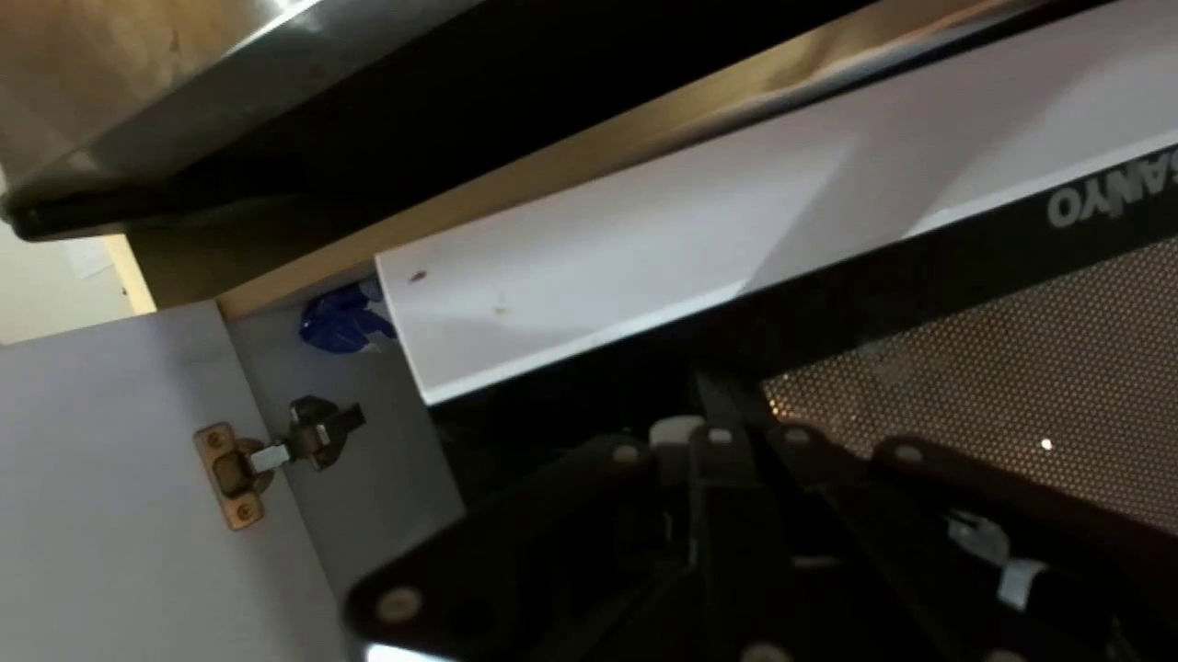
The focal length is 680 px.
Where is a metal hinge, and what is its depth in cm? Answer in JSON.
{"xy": [243, 461], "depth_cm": 39.9}
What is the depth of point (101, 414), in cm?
33.9
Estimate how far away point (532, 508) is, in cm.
10.4
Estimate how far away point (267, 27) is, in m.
0.23
